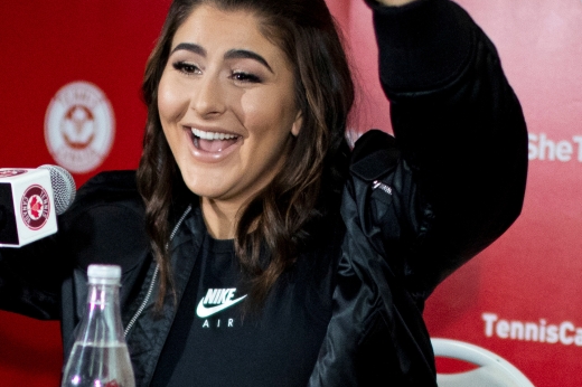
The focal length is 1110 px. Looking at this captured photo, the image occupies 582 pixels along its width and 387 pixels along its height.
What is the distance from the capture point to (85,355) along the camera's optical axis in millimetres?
1220

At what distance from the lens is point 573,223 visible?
8.06ft

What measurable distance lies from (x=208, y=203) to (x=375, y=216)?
0.34 meters

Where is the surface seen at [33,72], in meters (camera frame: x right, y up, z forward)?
(-0.70, 0.33, 2.99)

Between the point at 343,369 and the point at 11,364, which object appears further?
the point at 11,364

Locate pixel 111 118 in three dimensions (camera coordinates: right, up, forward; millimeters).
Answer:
(-474, 199, 2897)

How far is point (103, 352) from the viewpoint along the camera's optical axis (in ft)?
3.96

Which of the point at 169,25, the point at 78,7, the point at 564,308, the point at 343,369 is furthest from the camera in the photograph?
the point at 78,7

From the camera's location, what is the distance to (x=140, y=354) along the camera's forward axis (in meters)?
1.66

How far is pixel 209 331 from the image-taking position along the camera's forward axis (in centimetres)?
169

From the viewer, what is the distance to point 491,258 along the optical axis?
2536 millimetres

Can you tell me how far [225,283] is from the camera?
174cm

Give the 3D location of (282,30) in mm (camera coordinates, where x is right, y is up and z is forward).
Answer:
(-14, 259, 1763)

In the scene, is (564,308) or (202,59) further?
(564,308)

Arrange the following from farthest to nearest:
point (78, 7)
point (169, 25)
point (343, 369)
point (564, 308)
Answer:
point (78, 7) → point (564, 308) → point (169, 25) → point (343, 369)

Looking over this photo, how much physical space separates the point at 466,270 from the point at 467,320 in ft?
0.38

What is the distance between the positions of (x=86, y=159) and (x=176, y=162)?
1.13m

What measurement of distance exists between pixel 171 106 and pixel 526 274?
1.08 metres

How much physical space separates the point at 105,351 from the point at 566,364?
150cm

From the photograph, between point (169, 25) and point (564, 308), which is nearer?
point (169, 25)

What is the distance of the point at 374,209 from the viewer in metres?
1.63

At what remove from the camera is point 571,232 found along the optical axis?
246 cm

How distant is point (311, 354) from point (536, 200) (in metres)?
1.00
